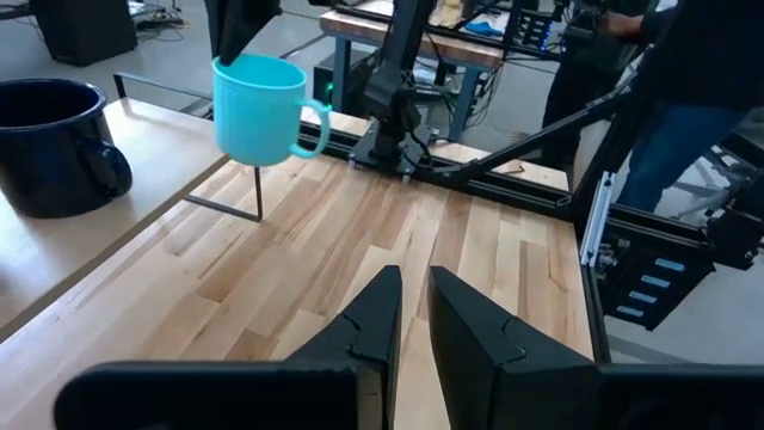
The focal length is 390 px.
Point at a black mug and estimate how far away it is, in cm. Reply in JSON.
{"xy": [65, 169], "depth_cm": 31.7}
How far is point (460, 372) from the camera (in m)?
0.08
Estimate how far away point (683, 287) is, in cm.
70.5
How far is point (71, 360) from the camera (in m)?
0.39
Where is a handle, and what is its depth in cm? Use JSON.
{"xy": [108, 161], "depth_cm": 31.9}
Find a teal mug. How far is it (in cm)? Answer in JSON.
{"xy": [258, 124], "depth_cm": 35.7}
